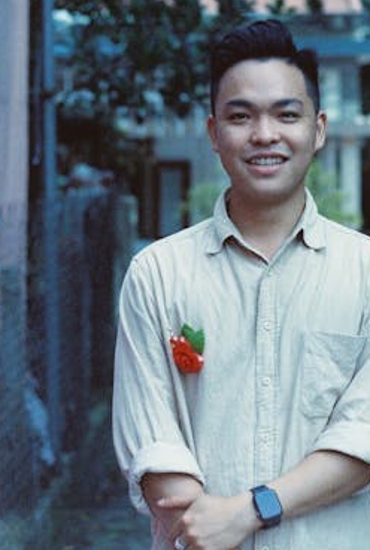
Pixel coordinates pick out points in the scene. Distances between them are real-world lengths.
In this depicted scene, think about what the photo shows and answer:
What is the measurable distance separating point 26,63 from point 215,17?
2.84 metres

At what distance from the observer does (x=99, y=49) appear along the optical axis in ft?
28.9

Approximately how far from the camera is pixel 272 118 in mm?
2333

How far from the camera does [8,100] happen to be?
5.90 meters

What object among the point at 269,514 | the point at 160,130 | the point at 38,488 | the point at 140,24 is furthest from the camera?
the point at 160,130

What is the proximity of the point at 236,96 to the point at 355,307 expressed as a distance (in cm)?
44

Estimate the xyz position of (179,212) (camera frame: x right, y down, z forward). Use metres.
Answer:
(-0.08, -0.97, 19.99)

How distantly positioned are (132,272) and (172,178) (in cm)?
1821

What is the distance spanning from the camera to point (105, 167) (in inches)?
489

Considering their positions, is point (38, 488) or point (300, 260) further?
point (38, 488)

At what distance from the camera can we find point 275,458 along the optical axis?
90.7 inches

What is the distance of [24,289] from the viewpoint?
603cm

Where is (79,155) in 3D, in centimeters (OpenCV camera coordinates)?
(-99, -112, 1211)

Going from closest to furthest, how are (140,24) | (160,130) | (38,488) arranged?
(38,488) → (140,24) → (160,130)

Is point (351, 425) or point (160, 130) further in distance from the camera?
point (160, 130)

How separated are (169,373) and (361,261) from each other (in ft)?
1.34

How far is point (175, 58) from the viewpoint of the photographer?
8.51 metres

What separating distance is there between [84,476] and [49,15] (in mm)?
2542

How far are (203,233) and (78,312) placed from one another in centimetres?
528

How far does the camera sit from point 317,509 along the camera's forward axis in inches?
90.1

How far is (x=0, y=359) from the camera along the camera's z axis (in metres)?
5.65

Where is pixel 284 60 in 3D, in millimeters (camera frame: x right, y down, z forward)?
(182, -394, 2338)

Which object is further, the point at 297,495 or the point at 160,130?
the point at 160,130
